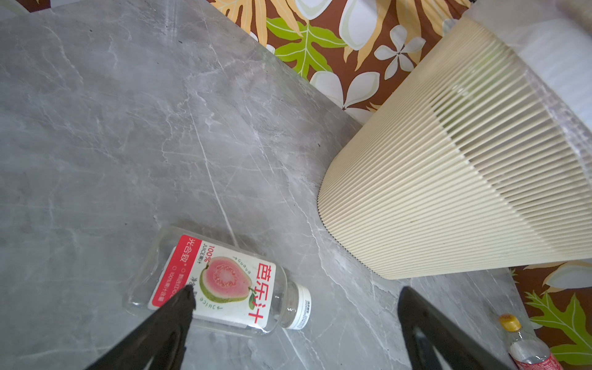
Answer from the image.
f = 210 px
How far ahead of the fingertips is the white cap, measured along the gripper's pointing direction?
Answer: The along-axis distance from the fingertips to the white cap works out to 2.6 inches.
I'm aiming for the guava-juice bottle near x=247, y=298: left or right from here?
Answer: To center on the guava-juice bottle near x=247, y=298, the arm must translate left.
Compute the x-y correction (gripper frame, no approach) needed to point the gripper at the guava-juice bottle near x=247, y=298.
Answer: In the gripper's frame, pointing the fingers straight at the guava-juice bottle near x=247, y=298 calls for a shift of 1.6 inches left and 3.0 inches down.
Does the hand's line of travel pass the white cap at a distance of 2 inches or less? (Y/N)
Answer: N.
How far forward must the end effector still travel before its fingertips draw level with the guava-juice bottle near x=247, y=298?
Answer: Moving straight along its axis, the tool tip reaches the level of the guava-juice bottle near x=247, y=298 after 2.2 inches.
